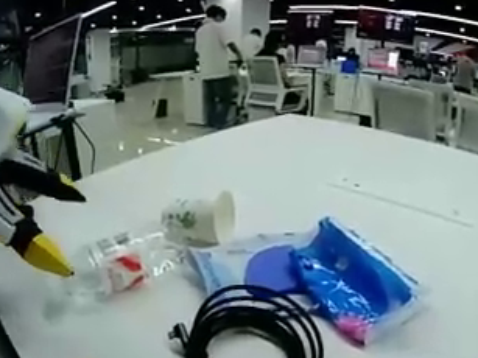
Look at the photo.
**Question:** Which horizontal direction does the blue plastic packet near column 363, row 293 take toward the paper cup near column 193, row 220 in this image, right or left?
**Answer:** Left.

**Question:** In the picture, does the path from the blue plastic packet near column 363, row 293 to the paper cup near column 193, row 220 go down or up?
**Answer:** Up.

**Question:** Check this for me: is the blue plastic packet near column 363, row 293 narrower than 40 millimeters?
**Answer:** Nope.

